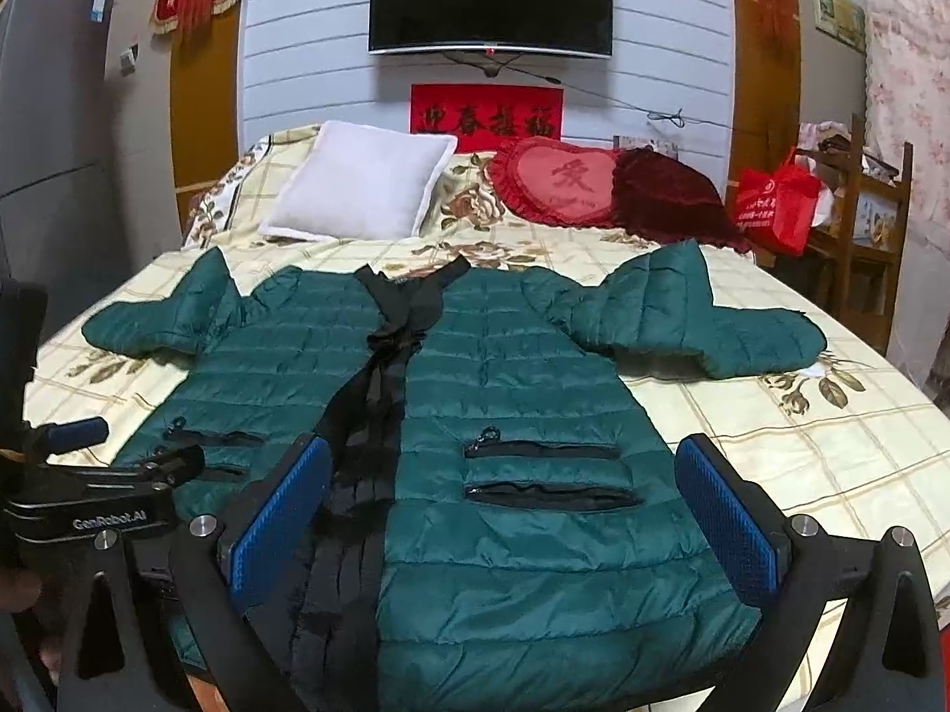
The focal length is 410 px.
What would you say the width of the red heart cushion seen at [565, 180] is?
29.9 cm wide.
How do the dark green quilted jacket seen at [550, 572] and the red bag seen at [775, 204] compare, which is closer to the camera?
Closer: the dark green quilted jacket
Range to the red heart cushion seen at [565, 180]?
It's roughly 111.2 cm from the lens.
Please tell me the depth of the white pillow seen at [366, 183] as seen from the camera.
Roughly 85.7 cm from the viewpoint.
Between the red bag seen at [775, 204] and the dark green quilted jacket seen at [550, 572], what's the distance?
Looks like 123.9 cm.
